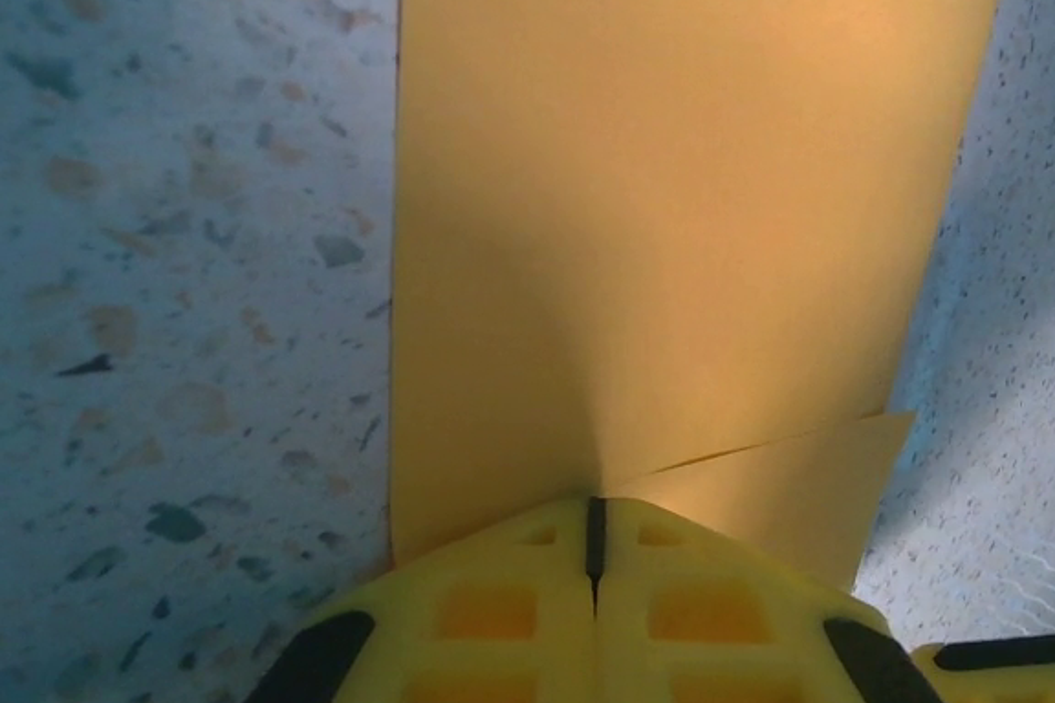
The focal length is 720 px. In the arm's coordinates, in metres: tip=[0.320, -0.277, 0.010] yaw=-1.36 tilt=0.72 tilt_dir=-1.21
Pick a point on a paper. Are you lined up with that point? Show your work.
Paper: pixel (689, 57)
Spot straight below the gripper: (585, 528)
Offset right in the image ≈ 0.014 m
Offset up in the image ≈ 0.059 m
Image right, in the arm's axes = (cos(yaw), sin(yaw)) = (cos(-1.36), sin(-1.36)) = (0.209, -0.978)
Image up, in the arm's axes = (-sin(yaw), cos(yaw)) = (0.978, 0.209)
Move = offset right × image right + offset up × image up = 0.014 × (0.209, -0.978) + 0.059 × (0.978, 0.209) = (0.061, -0.001) m
New position = tip + move = (0.320, -0.277) + (0.061, -0.001) = (0.381, -0.278) m
Length of the move = √(0.061² + (-0.001)²) = 0.061 m
Lined up (within 0.02 m)? 0.061 ≥ 0.02, so no
